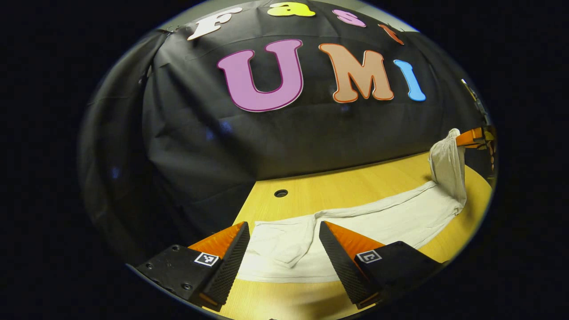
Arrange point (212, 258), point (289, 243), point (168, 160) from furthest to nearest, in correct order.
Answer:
point (168, 160)
point (289, 243)
point (212, 258)

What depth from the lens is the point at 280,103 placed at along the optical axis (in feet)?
1.511

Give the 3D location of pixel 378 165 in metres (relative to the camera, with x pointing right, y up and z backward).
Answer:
(0.441, -0.012, -0.561)

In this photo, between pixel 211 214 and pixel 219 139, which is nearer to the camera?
pixel 219 139

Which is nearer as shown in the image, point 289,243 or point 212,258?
point 212,258

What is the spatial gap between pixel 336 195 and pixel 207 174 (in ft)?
1.734

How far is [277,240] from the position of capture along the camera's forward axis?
0.288 meters

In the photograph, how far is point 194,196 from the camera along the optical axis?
56.8cm

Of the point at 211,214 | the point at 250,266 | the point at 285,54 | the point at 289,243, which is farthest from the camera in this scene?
the point at 211,214

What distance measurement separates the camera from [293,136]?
527 millimetres

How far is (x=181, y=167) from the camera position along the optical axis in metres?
0.508

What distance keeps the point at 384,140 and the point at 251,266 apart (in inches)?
27.70

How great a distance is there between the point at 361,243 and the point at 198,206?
0.725m

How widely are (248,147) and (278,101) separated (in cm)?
23.1

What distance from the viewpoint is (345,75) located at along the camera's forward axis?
0.399m

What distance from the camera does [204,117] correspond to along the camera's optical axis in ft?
1.540

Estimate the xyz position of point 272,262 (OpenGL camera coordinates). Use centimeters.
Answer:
(-2.4, -22.7, -21.8)

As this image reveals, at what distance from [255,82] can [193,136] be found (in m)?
0.347

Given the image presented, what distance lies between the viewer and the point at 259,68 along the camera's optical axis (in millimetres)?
395

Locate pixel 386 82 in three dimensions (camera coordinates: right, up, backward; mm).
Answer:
(444, 396, -398)

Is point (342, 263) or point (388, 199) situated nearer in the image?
point (342, 263)

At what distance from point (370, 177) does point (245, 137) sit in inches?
20.56

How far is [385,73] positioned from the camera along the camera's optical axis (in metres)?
0.376
